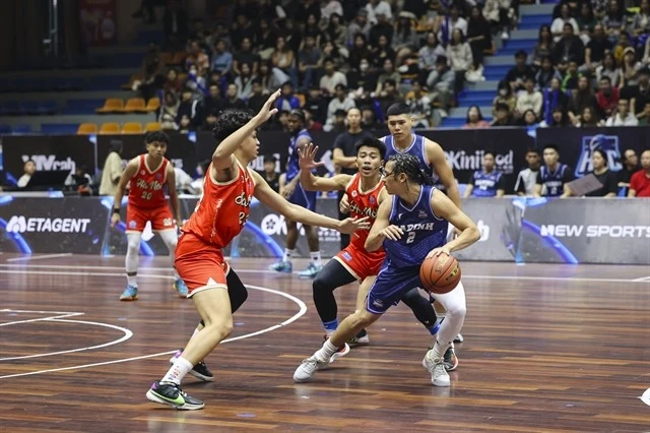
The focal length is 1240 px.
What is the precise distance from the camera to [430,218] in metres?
8.52

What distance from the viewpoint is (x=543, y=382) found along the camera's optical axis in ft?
28.2

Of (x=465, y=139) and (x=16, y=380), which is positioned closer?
(x=16, y=380)

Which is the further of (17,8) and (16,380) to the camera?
(17,8)

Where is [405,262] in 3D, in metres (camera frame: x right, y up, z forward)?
(0.56, -0.32, 8.59)

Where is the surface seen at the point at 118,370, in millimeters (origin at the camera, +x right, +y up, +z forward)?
(-1541, -1148, 9227)

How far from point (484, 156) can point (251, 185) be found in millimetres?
11850

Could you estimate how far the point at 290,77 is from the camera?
25.9 meters

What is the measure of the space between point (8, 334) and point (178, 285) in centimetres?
338

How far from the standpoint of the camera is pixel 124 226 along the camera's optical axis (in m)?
20.8

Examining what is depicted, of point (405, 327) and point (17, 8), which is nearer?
point (405, 327)

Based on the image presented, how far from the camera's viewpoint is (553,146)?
19.0 m

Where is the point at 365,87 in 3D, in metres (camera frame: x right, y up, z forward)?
(0.78, 2.51, 24.14)

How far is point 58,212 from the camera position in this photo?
21344 mm

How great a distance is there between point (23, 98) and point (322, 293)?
23.3m

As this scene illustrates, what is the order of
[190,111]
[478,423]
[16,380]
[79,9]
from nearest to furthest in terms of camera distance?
[478,423], [16,380], [190,111], [79,9]

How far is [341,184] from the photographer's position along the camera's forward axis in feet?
33.9

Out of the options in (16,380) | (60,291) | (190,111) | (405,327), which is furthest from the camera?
(190,111)

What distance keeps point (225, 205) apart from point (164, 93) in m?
19.9

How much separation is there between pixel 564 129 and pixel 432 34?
5334 mm

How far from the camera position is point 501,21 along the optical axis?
25625mm

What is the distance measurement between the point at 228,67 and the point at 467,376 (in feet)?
63.1

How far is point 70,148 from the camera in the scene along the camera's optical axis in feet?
81.7
